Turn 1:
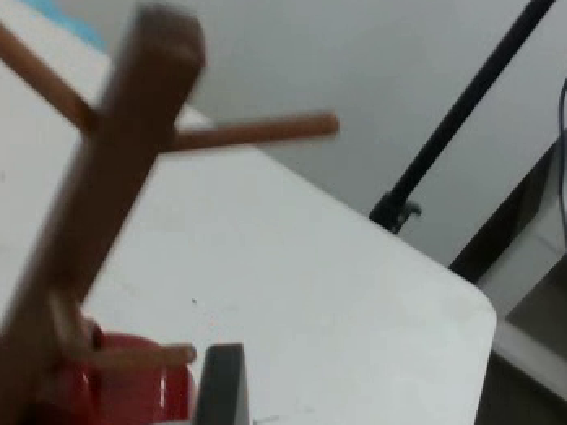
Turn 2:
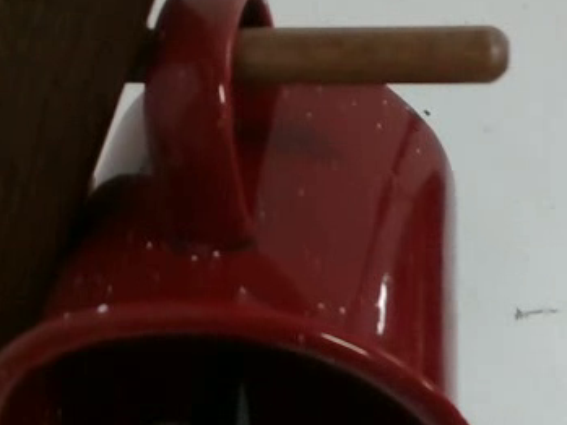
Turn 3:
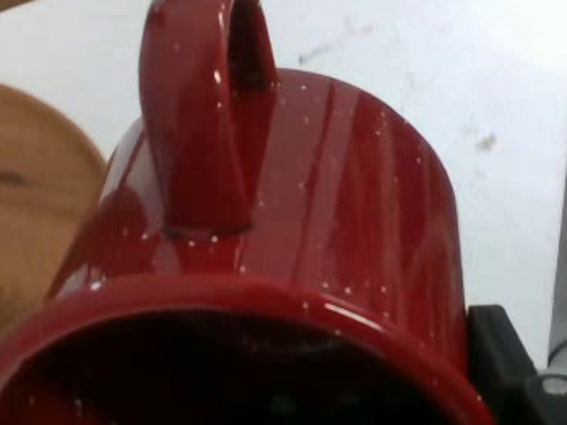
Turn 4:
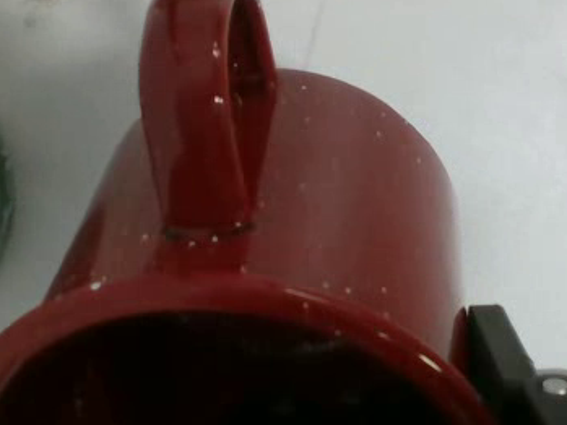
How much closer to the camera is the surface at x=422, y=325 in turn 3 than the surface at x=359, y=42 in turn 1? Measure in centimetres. 101.7
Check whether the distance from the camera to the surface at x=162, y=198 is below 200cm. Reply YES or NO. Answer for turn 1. YES.
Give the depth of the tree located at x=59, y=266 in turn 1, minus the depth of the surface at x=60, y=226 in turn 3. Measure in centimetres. -6.3
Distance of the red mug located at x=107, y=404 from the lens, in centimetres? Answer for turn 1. 43.5
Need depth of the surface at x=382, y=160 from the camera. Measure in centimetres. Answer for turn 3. 18.2
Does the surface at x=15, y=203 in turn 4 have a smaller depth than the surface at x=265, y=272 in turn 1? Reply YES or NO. YES.
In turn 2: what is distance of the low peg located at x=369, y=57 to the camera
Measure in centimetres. 16.1
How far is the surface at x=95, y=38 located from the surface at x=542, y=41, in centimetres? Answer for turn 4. 12.4
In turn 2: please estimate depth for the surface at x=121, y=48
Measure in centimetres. 15.6
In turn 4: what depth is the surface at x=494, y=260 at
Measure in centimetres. 28.6
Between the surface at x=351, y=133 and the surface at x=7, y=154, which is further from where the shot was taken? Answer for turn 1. surface at x=351, y=133
